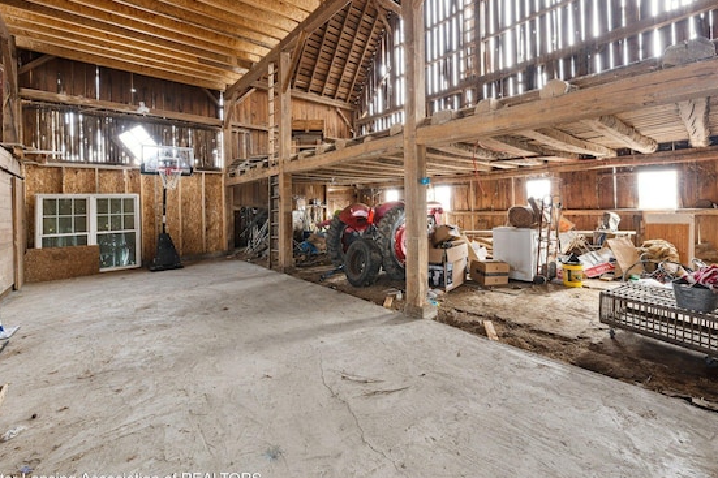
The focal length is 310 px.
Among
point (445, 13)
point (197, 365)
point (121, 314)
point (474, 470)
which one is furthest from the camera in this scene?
point (445, 13)

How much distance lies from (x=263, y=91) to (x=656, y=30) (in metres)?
11.9

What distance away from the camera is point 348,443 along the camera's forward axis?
6.84 feet

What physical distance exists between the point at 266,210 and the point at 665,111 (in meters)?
10.4

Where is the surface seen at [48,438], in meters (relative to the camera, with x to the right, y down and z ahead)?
(-2.12, 1.35, 2.07)

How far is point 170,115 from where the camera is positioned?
9.88m

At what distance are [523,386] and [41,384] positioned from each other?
14.1ft

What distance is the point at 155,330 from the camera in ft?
13.4

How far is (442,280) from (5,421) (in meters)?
5.88

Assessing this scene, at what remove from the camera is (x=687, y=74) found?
275cm

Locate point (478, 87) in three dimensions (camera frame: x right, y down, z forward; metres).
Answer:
(4.00, -5.13, 10.65)

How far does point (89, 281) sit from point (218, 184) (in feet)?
16.3

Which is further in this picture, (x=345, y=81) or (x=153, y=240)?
(x=345, y=81)

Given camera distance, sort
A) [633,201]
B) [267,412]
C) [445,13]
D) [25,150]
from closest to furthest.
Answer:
[267,412], [25,150], [633,201], [445,13]

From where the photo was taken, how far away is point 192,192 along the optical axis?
10.3 metres

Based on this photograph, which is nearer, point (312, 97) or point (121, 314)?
point (121, 314)

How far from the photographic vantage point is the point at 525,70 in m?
9.72

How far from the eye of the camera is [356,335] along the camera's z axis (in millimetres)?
3956

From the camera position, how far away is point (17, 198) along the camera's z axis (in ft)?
21.2

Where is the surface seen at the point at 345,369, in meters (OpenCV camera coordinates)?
(-0.14, 1.26, 3.09)

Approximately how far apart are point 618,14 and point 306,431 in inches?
461

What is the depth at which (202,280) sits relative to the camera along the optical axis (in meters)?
7.15

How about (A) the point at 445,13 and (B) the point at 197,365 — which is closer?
(B) the point at 197,365
